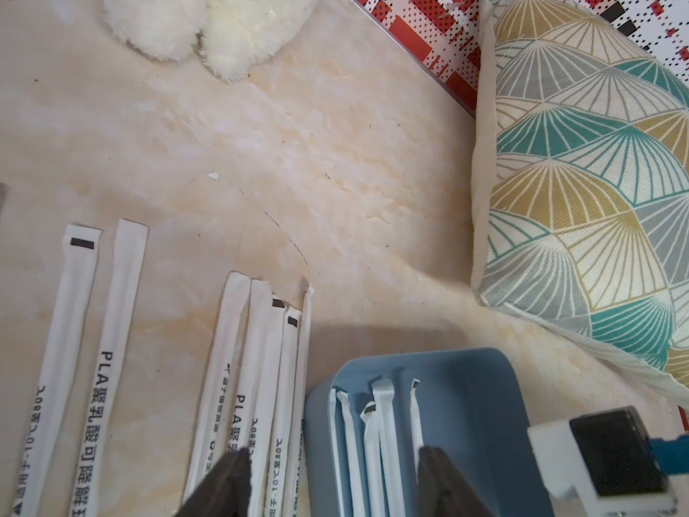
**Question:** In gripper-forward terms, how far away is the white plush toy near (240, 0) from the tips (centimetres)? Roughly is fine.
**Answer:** approx. 23cm

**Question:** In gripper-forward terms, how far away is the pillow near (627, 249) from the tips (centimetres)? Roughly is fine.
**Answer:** approx. 18cm

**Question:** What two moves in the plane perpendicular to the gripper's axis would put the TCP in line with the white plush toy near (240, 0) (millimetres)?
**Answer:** left by 63mm, then up by 133mm

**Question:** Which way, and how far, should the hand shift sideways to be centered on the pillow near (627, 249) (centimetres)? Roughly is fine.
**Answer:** right by 22cm

